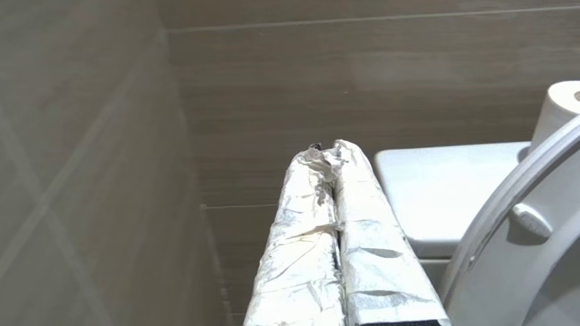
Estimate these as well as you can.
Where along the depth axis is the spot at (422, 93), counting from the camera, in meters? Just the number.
0.680

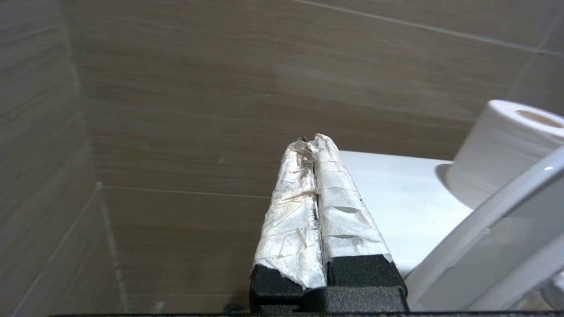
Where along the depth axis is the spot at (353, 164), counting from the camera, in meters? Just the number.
0.372

